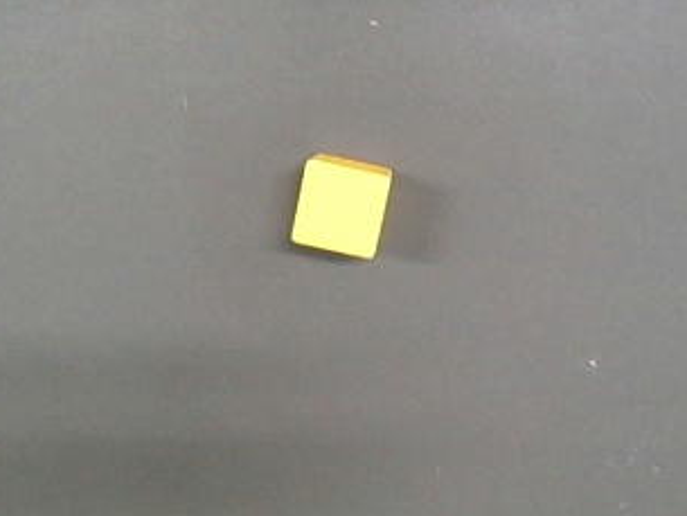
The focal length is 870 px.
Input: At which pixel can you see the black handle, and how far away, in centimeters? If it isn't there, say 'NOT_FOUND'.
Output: NOT_FOUND
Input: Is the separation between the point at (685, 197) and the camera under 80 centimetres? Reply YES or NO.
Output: YES
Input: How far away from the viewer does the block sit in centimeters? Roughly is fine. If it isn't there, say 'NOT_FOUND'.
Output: 50 centimetres
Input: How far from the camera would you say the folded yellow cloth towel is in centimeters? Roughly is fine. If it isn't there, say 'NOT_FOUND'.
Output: NOT_FOUND
